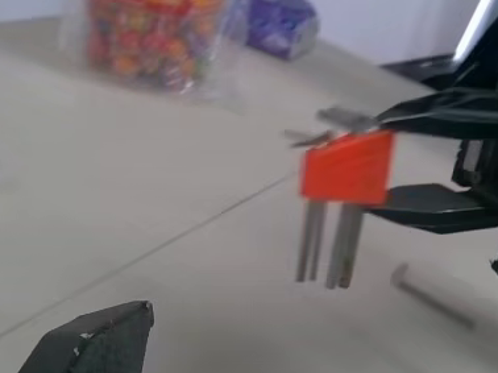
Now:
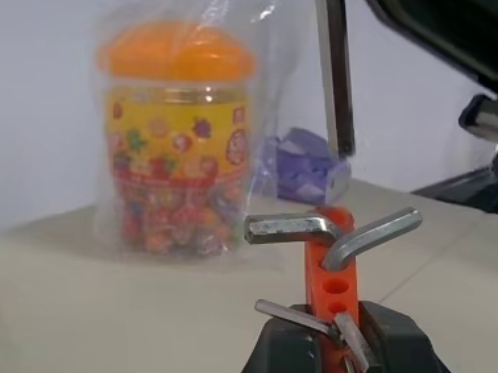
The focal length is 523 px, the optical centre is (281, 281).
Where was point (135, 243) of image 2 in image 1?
[101, 63]
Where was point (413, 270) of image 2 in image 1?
hidden
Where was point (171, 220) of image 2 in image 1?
[141, 45]
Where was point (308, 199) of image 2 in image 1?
[273, 50]
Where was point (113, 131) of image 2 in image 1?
out of view
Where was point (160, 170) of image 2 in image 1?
out of view
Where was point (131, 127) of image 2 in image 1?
out of view
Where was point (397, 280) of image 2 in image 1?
hidden
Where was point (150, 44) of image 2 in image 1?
out of view
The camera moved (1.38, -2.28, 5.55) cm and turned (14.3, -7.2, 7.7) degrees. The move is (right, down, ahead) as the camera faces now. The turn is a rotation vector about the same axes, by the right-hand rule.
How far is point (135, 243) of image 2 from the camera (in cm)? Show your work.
Same point in image 1: (101, 63)
Lens distortion: small
Without the rotation = (101, 63) rotated by (-14.3, 7.2, -7.7) degrees = (164, 228)
Disparity in x = 164 − 135 = 29 px
Pixels from centre = 164 − 281 = -117 px
Depth = (focal length × move right − pixels from centre × move ahead) ÷ disparity = (523 × 1.38 − (-117) × 5.55) ÷ 29 = (721.74 − (-649.35)) ÷ 29 = 1371.09 ÷ 29 = 47.3 cm
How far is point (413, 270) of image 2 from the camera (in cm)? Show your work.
Same point in image 1: hidden, so can't triangulate
Depth by eye ≈ 50.3 cm
